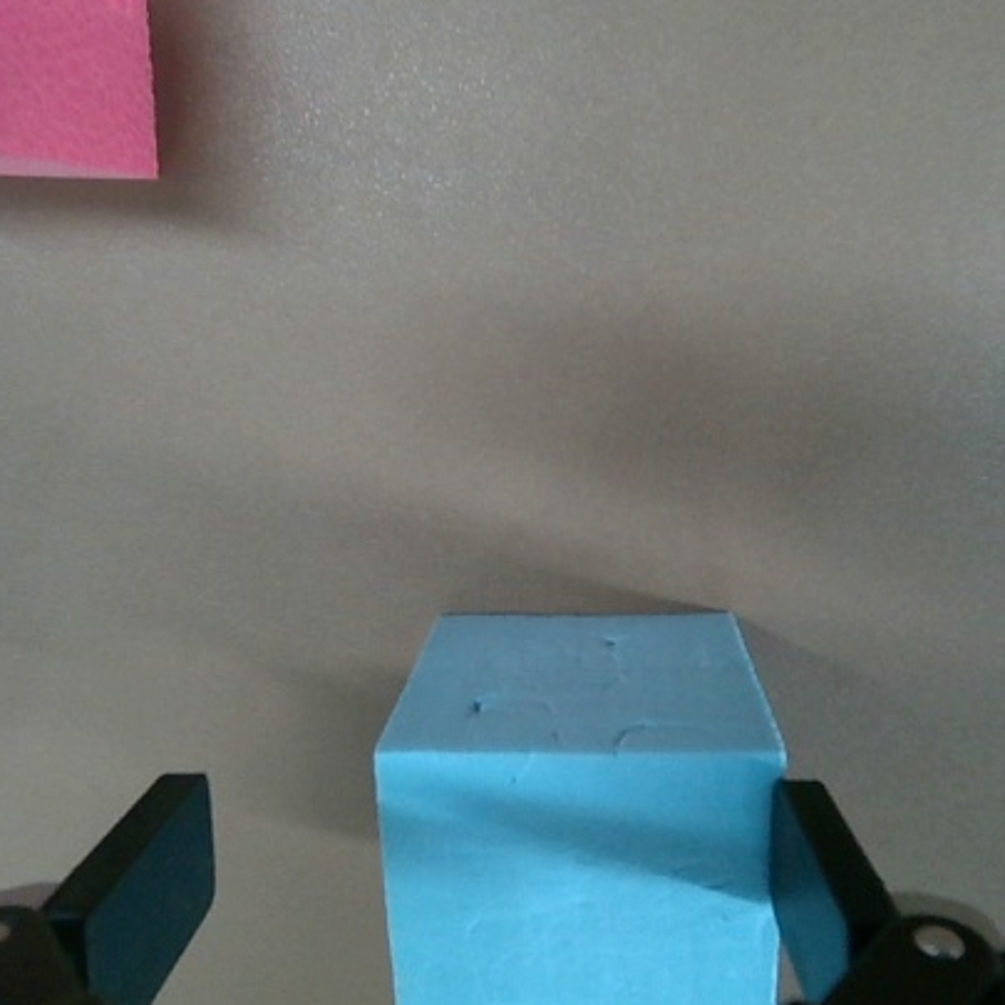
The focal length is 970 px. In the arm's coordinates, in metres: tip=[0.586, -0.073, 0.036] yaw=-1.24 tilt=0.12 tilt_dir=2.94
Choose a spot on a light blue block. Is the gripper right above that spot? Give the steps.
Light blue block: pixel (579, 768)
Spot straight below the gripper: (490, 832)
Gap right in the image: about 0.016 m
Gap up in the image: about 0.022 m
Image right, in the arm's axes = (cos(yaw), sin(yaw)) = (cos(-1.24), sin(-1.24)) = (0.325, -0.946)
Image up, in the arm's axes = (-sin(yaw), cos(yaw)) = (0.946, 0.325)
Move = gap right * image right + gap up * image up = 0.016 * (0.325, -0.946) + 0.022 * (0.946, 0.325) = (0.026, -0.008) m
Target = tip + move = (0.586, -0.073) + (0.026, -0.008) = (0.612, -0.081) m
Length of the move = sqrt(0.026^2 + (-0.008)^2) = 0.027 m
Lined up (within 0.02 m)? 0.027 >= 0.02, so no
